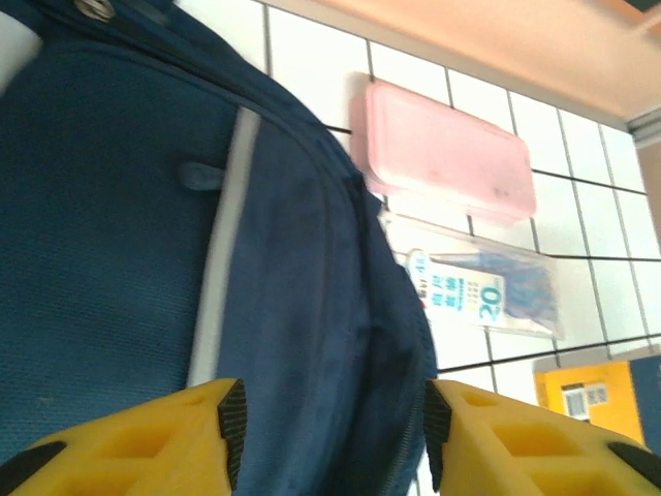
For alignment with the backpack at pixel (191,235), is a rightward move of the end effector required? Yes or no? no
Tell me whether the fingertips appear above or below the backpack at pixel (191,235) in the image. below
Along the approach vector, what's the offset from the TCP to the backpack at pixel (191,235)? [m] about 0.104 metres
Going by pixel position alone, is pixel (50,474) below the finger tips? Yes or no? yes
